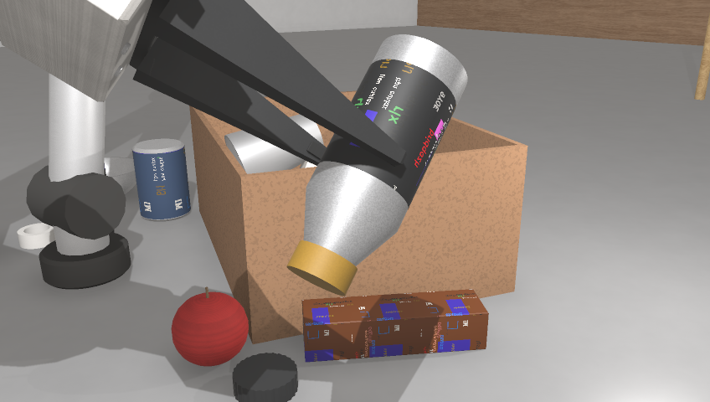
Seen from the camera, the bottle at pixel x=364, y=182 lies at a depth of 10.5 in.
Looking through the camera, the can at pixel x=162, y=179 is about 34.7 in away.
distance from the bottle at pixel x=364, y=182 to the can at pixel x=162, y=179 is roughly 26.6 in
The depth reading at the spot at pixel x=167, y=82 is 11.1 in.
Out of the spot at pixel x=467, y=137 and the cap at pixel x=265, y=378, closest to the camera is the cap at pixel x=265, y=378.
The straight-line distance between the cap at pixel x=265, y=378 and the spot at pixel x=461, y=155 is 11.2 in.
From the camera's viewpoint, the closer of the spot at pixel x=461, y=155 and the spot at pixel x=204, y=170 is the spot at pixel x=461, y=155.
